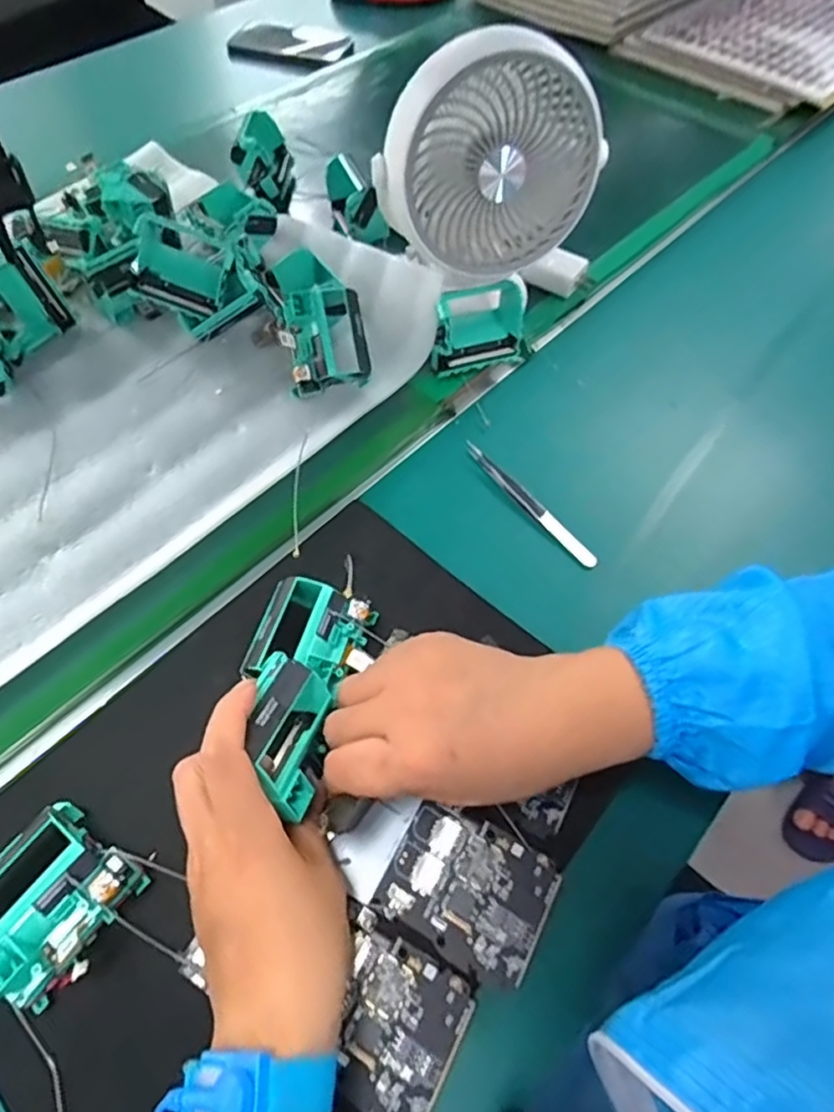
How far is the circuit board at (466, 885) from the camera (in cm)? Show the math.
Opposite edges: (391, 861), (541, 934)
True size: about 8.4 cm
Apparent size = sqrt((541 - 391)^2 + (934 - 861)^2) = 167 px
Focal length: about 640 px
Depth = focal length * true size / apparent size = 640 * 8.4 / 167 = 32.2 cm
